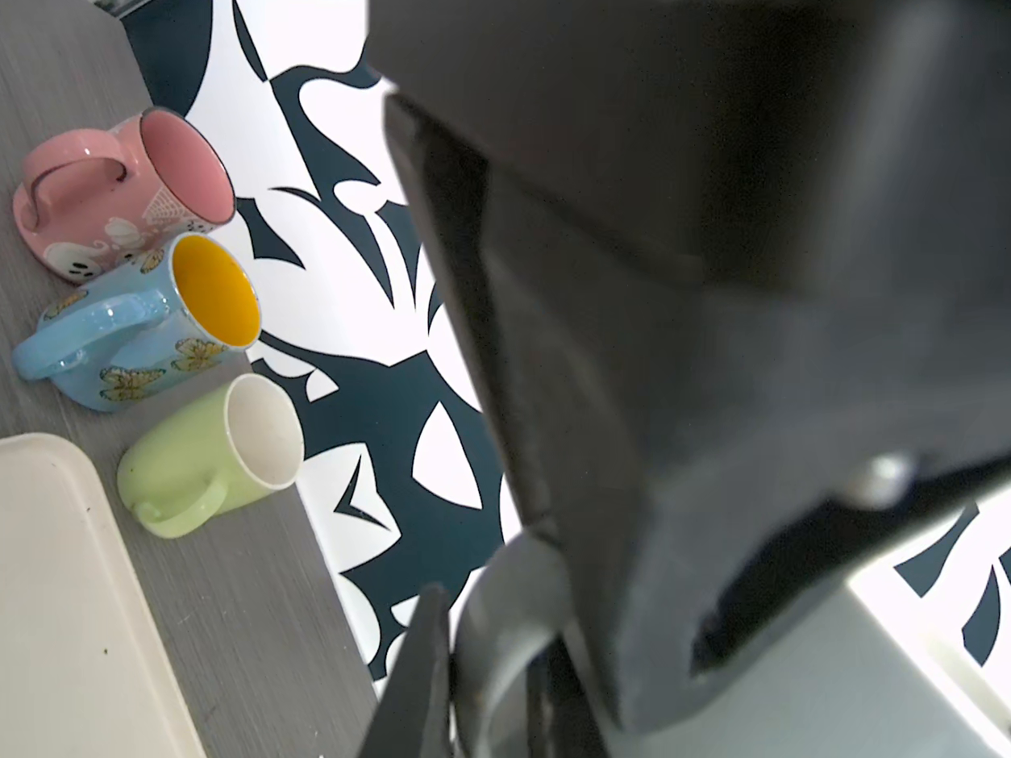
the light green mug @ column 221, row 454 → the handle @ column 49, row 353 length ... 108 millimeters
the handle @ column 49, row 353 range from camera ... 309 millimeters
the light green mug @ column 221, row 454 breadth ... 74 millimeters
